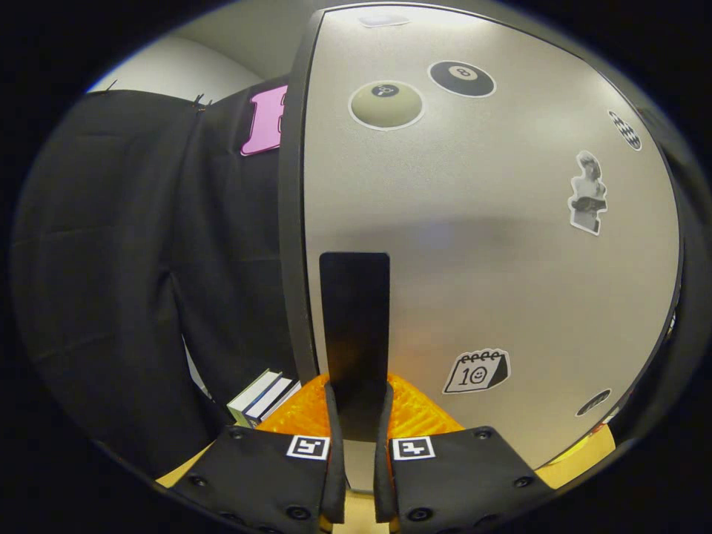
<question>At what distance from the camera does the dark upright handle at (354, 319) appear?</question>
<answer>10.6cm.</answer>
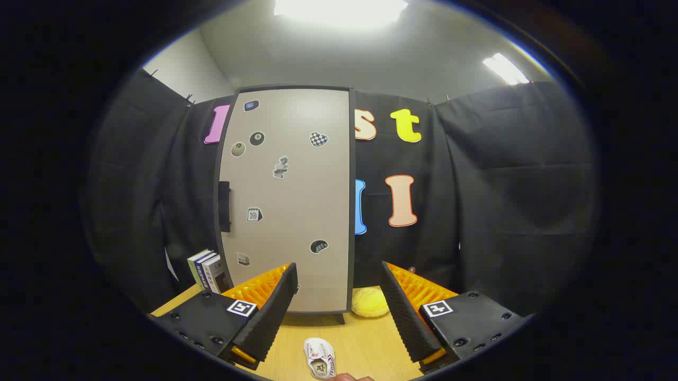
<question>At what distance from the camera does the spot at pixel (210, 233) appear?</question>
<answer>78.0cm.</answer>
